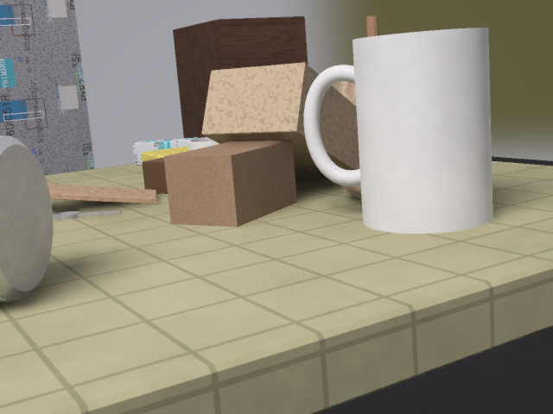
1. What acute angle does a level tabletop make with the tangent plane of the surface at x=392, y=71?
90°.
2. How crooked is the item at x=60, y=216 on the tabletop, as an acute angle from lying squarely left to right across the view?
3°.
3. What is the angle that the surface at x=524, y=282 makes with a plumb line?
1°.
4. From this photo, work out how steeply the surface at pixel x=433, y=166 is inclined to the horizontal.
90°.
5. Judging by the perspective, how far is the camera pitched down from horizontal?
11°.
